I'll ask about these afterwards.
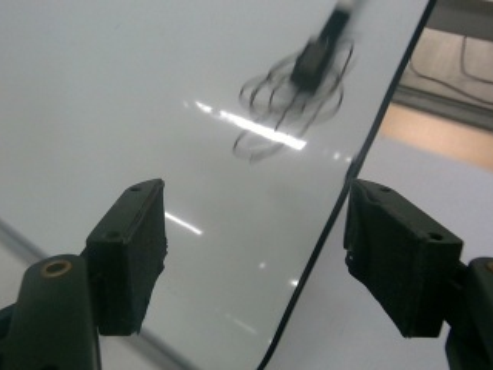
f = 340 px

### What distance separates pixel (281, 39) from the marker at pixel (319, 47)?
23 millimetres.

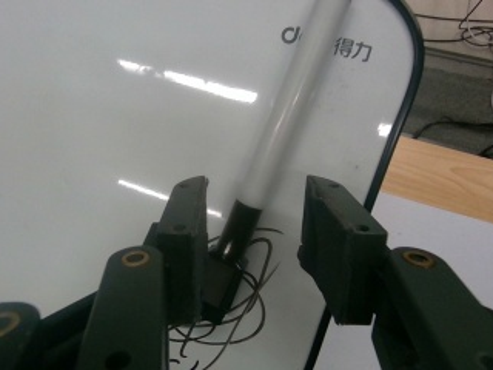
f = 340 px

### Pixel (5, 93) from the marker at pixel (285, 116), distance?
120 millimetres.

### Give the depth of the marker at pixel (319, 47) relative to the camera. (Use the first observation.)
189 millimetres.

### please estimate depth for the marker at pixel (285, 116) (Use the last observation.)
114 millimetres.

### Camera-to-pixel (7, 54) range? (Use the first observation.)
270 millimetres.

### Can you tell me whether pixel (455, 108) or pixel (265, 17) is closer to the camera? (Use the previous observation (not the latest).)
Pixel (265, 17).

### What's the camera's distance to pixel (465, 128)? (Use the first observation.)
433 millimetres.

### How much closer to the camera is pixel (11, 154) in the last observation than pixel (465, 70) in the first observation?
1591 millimetres.

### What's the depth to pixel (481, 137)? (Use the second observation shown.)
1274 millimetres.

